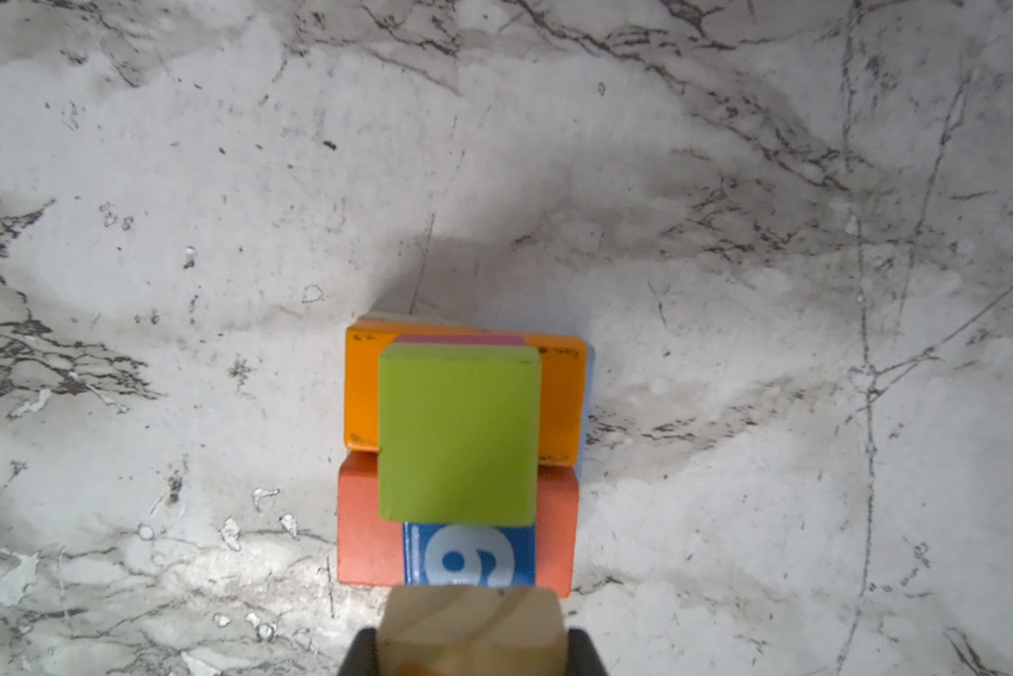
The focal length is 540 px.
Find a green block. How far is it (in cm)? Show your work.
Position in the image: (454, 393)
Opposite edges: (455, 523), (460, 345)
Size in pixels = sqrt((460 - 455)**2 + (523 - 345)**2) = 178 px
Real size ~ 3.1 cm
Depth = focal length * real size / size in pixels = 540 * 3.1 / 178 = 9.4 cm
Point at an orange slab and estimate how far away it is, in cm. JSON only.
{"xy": [373, 333], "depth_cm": 12.9}
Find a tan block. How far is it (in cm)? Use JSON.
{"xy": [470, 646], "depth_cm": 8.3}
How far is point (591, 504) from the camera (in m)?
0.165
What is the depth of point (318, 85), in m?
0.147
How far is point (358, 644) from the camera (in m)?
0.089
